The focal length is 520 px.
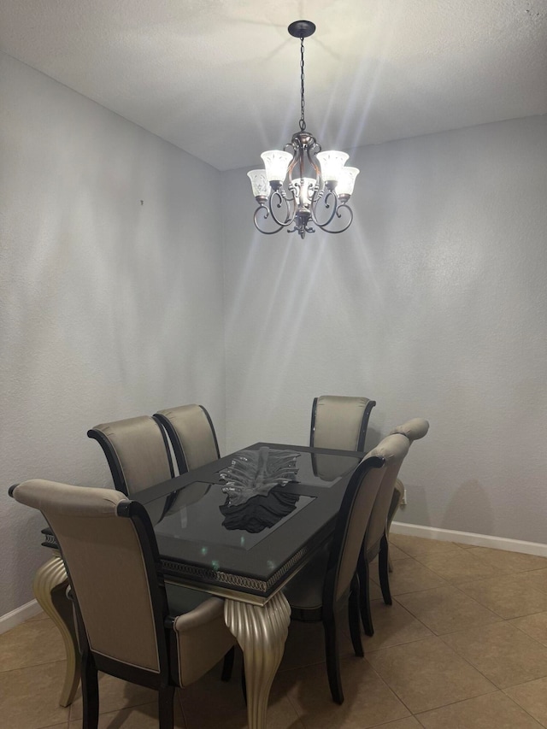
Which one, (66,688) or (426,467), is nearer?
(66,688)

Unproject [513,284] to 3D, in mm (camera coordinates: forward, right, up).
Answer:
(3314, 1528, 512)

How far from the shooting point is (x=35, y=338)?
2682mm

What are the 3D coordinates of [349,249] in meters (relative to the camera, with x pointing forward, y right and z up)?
(3.79, 0.55, 0.84)

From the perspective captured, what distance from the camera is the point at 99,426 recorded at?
8.00ft

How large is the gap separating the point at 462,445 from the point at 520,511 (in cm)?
54

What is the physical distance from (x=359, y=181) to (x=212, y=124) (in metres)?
1.12

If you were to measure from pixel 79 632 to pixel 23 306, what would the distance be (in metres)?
1.62

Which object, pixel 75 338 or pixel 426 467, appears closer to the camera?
pixel 75 338

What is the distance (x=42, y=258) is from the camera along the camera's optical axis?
8.91 feet

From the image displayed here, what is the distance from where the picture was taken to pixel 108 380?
314cm

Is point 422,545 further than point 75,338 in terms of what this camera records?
Yes

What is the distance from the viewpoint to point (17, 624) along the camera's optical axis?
2588 mm

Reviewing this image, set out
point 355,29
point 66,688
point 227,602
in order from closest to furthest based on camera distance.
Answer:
point 227,602 < point 66,688 < point 355,29

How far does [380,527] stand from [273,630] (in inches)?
40.8

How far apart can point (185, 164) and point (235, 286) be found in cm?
100

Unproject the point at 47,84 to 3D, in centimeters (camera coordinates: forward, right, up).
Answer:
(273, -119, 147)

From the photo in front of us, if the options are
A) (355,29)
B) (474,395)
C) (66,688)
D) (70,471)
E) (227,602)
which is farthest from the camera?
(474,395)

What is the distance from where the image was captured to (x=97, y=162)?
306 centimetres

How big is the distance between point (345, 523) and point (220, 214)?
3.09 meters

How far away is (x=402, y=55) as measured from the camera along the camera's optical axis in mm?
2545

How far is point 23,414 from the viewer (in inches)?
104

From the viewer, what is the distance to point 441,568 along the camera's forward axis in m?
3.12
